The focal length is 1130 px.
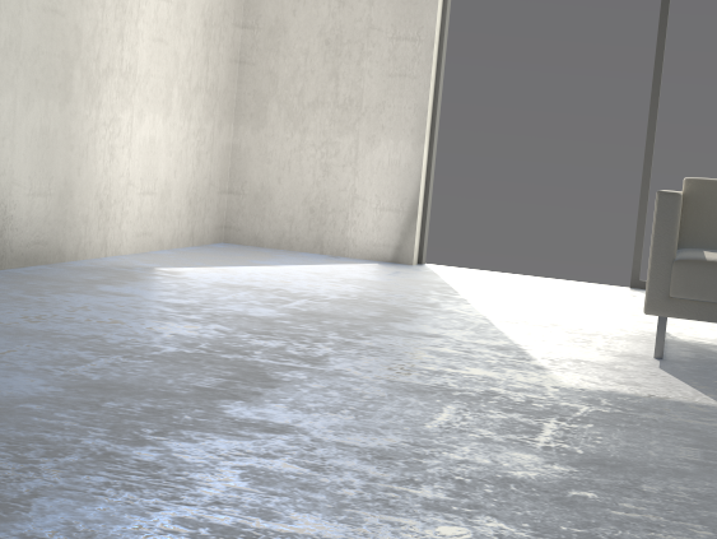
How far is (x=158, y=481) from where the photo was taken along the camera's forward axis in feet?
6.76

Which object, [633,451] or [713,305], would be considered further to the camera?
[713,305]

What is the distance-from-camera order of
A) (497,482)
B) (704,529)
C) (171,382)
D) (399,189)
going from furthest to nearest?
(399,189) → (171,382) → (497,482) → (704,529)

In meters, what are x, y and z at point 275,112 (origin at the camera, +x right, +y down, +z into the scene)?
(-0.49, -0.94, 6.78)

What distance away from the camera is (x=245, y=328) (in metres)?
3.82

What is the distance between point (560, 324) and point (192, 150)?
2.63m

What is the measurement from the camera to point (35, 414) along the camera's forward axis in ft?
8.04

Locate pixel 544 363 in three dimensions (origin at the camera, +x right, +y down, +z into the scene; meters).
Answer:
(0.60, 0.31, 3.64)

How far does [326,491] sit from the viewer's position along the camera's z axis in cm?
208

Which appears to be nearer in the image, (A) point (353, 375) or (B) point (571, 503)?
(B) point (571, 503)

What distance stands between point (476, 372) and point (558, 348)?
70cm

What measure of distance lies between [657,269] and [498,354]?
677 mm

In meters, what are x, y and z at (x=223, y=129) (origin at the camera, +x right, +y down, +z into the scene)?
(-0.80, -0.83, 6.74)

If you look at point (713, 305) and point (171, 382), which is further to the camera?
point (713, 305)

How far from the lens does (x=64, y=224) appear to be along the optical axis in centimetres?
517

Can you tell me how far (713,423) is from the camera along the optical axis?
9.67 ft

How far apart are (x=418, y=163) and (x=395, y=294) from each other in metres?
1.63

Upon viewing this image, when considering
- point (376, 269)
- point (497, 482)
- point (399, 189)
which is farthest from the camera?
point (399, 189)

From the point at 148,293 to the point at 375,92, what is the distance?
261 cm

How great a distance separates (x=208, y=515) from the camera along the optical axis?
1.90 metres

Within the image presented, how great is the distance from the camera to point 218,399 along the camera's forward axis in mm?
2741

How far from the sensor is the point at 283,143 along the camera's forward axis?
6783 mm

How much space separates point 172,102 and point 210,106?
0.50 metres
